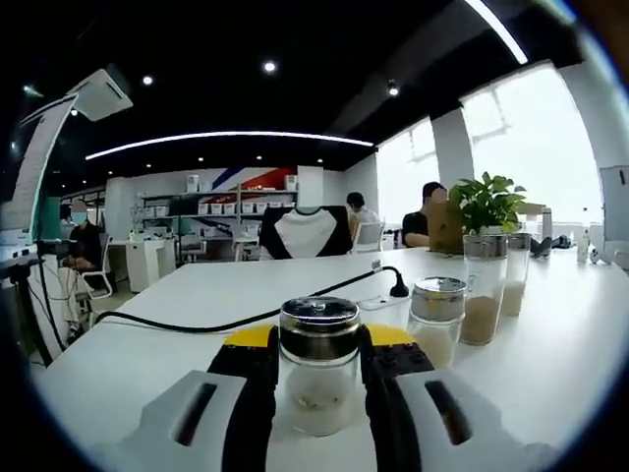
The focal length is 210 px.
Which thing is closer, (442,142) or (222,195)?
(442,142)

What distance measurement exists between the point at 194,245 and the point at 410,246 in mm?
3462

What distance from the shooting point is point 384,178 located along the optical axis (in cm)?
397.9

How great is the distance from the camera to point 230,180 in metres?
4.717

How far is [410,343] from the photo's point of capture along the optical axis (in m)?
0.078

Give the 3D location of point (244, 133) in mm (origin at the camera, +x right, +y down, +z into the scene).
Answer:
(-1351, -1782, 3134)

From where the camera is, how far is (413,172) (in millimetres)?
3174

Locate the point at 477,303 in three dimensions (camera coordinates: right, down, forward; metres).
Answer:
(0.160, 0.070, 0.159)

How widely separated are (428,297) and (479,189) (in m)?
0.847

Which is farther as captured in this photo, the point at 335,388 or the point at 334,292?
the point at 334,292

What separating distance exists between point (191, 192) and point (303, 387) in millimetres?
5105

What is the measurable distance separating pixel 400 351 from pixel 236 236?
188.11 inches

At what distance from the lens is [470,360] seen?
136 millimetres

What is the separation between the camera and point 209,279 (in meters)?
0.499

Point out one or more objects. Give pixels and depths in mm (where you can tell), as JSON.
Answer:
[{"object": "black cable", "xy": [208, 329]}, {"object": "white table", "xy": [178, 354], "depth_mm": 157}, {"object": "short glass seasoning bottle", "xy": [317, 379]}, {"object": "potted plant", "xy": [487, 206], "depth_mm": 636}, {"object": "short lidded jar", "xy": [437, 318], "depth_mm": 117}]

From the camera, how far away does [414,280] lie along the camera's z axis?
1.514 feet

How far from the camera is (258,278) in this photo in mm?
531

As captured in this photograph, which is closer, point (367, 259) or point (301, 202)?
point (367, 259)
